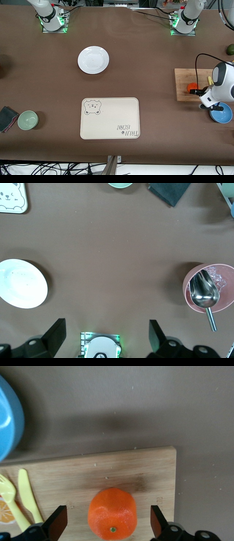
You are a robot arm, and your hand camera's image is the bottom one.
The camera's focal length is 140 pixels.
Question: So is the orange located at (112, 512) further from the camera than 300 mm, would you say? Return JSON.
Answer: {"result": false}

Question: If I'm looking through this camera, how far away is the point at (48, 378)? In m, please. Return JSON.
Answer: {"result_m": 0.183}

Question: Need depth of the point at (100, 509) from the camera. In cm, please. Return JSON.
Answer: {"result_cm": 18.5}

